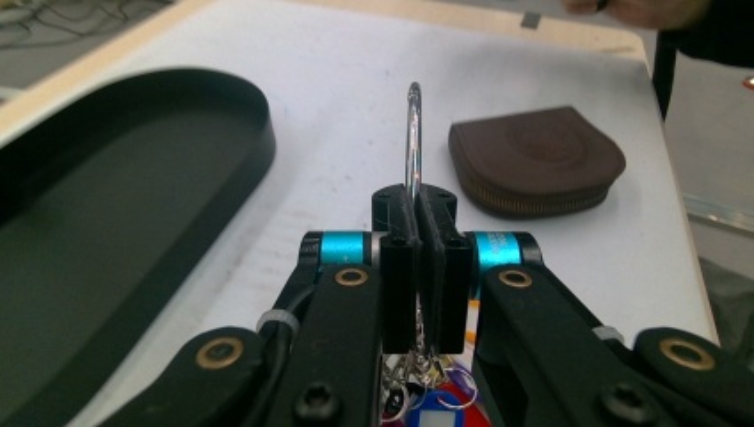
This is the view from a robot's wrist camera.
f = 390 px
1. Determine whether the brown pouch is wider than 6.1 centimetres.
yes
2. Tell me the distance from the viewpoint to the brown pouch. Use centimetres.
Depth: 24.7 centimetres.
